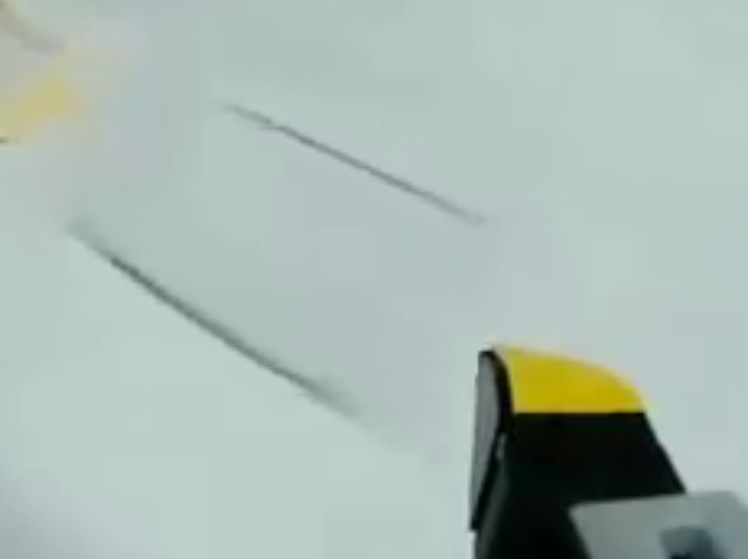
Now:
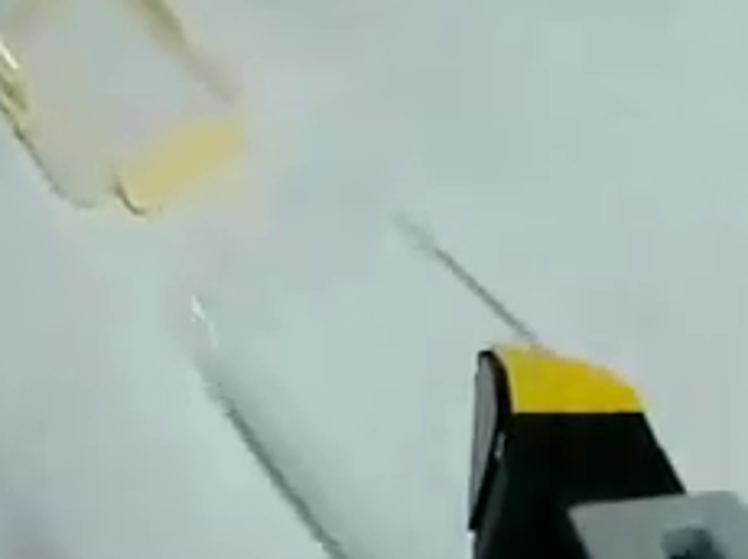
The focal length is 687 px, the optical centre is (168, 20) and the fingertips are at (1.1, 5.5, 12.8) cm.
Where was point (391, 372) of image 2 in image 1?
[257, 215]
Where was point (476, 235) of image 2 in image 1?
[304, 109]
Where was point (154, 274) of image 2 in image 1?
[29, 186]
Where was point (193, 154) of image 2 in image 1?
[42, 94]
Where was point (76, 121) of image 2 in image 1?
out of view
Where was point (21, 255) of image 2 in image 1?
out of view
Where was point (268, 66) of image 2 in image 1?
[92, 20]
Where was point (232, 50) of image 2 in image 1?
[58, 13]
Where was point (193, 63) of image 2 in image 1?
[25, 29]
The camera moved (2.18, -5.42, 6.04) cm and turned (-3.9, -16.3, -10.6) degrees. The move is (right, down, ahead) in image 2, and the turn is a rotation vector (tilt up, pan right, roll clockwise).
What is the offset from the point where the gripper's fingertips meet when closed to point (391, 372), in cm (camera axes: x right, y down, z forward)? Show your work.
Match in image 1: (257, 215)
Lens distortion: too large to triangulate
Estimated depth ≈ 22.2 cm
Right of the camera ≈ 8.3 cm
Down from the camera ≈ 13.1 cm
Offset = (right, down, depth) − fingertips = (8.3, 13.1, 22.2) − (1.1, 5.5, 12.8) = (7.2, 7.6, 9.4) cm
Between the fingers? no
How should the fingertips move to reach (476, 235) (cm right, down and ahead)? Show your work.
Match in image 1: (304, 109)
Lens distortion: too large to triangulate
Estimated depth ≈ 26.4 cm
Right of the camera ≈ 13.2 cm
Down from the camera ≈ 9.2 cm
Offset = (right, down, depth) − fingertips = (13.2, 9.2, 26.4) − (1.1, 5.5, 12.8) = (12.1, 3.7, 13.6) cm
Between the fingers? no
